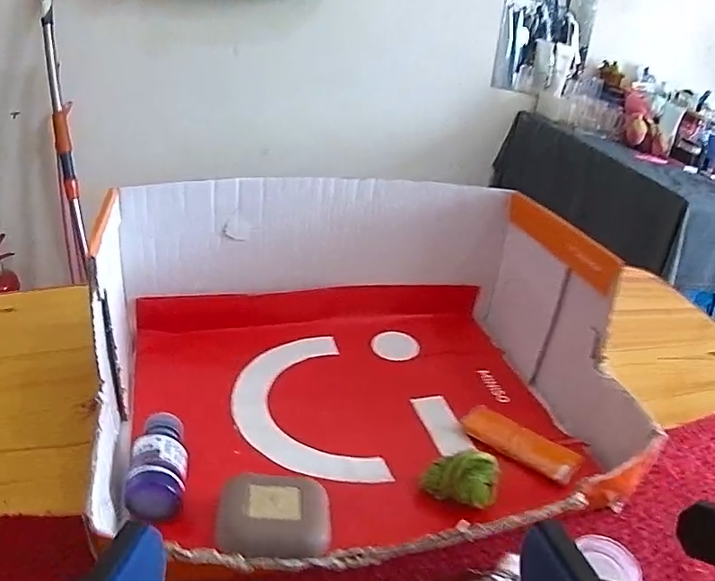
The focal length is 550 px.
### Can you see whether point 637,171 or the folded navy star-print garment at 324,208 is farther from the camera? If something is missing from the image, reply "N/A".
N/A

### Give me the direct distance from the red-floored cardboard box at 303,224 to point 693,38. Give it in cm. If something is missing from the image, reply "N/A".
around 183.3 centimeters

